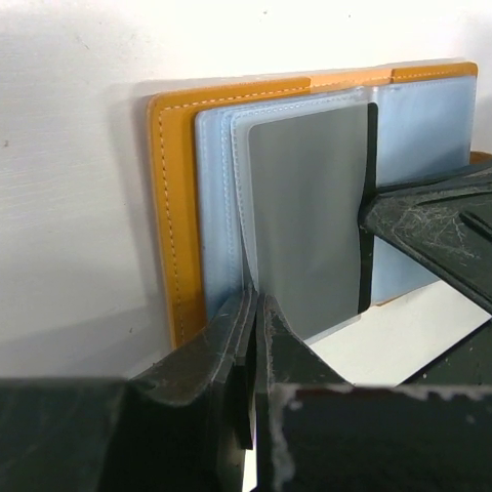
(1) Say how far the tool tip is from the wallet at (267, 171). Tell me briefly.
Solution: About 4.3 centimetres straight-line.
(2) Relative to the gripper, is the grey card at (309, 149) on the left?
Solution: No.
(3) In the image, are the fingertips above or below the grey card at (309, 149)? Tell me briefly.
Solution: In the image, the fingertips are below the grey card at (309, 149).
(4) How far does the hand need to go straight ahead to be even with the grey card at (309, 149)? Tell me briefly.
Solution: 3.7 centimetres ahead.
